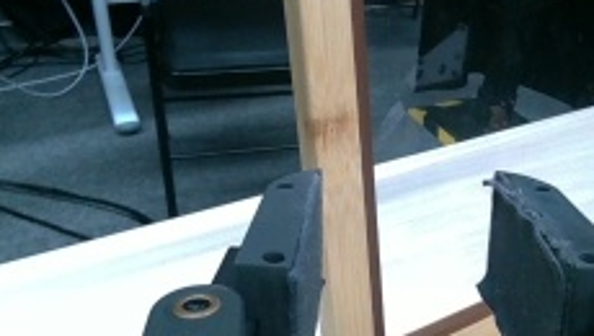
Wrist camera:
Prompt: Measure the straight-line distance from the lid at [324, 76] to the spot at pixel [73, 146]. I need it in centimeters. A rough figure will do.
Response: 157

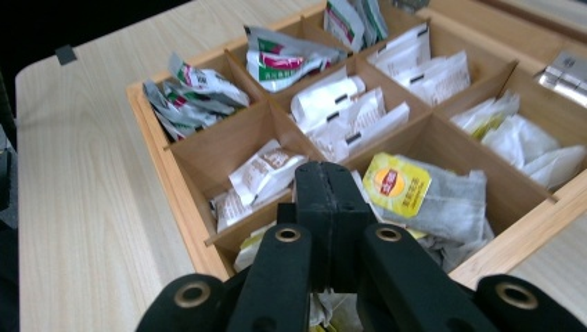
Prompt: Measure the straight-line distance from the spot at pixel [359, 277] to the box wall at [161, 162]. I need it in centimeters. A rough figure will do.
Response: 14

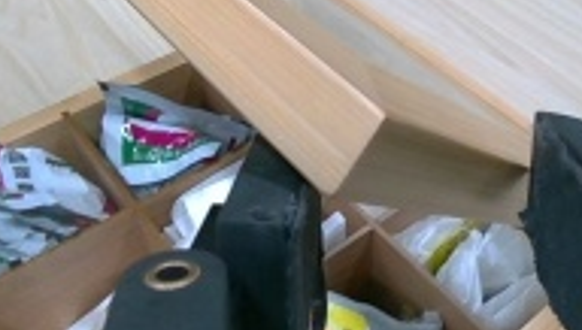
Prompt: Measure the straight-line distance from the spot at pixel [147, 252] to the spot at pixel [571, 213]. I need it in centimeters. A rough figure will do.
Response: 24

